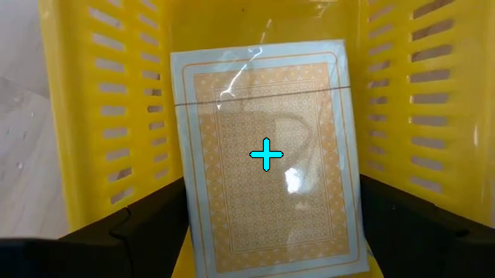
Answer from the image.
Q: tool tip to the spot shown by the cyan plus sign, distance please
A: 2.5 cm.
